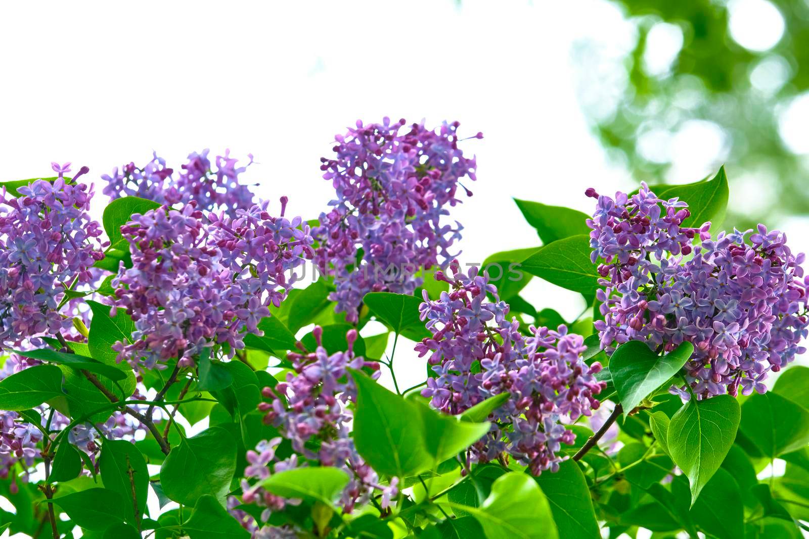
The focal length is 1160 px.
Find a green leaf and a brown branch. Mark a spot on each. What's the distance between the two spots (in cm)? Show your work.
Green leaf: pixel (406, 431), depth ≈ 66.2 cm
Brown branch: pixel (130, 412), depth ≈ 83.8 cm
Gap across the image ≈ 20.0 cm
Depth gap = 83.8 − 66.2 = 17.6 cm
Distance = √(gap across the image² + depth gap²) = √(20.0² + 17.6²) = 26.6 cm
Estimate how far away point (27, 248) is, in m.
0.823
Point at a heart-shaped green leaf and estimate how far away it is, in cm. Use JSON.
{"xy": [703, 438], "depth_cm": 79.7}
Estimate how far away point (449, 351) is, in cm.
78.7
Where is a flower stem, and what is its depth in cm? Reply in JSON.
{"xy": [598, 433], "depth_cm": 79.9}
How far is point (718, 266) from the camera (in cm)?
79.9
